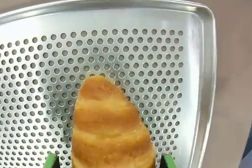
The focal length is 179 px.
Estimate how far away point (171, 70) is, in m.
0.146
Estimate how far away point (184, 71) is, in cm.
14.7
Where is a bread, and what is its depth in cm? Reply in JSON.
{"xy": [111, 143], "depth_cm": 11.8}
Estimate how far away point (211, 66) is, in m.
0.139
